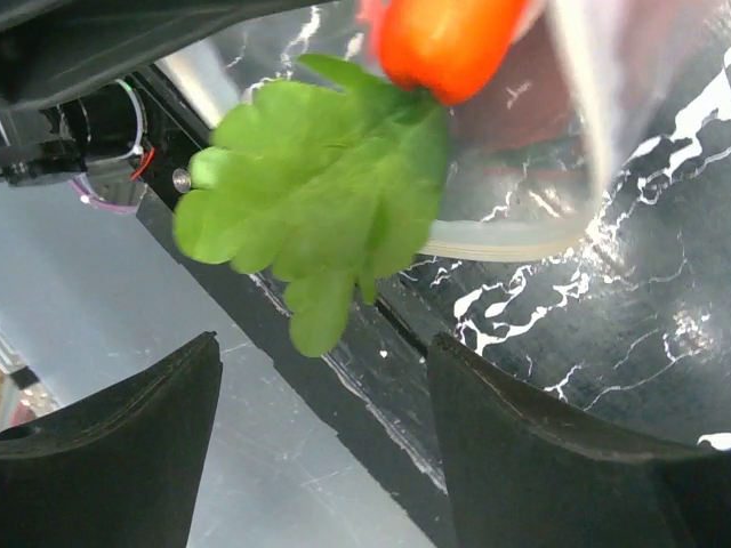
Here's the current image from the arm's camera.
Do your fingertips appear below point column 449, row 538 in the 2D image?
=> nope
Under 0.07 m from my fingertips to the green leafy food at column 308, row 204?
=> yep
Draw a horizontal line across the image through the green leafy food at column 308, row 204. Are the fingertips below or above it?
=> below
